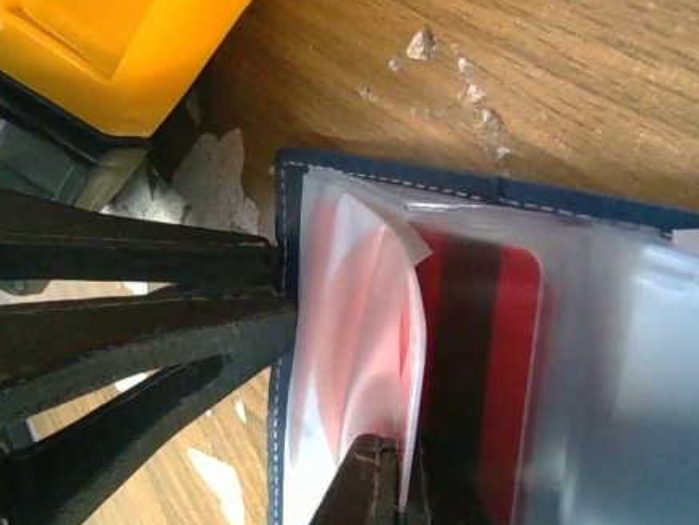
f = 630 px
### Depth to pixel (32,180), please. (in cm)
14.9 cm

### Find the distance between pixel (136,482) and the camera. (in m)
0.243 m

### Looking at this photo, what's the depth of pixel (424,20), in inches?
3.8 in

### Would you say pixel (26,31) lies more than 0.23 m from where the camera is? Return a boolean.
false

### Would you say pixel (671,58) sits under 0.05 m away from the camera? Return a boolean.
false

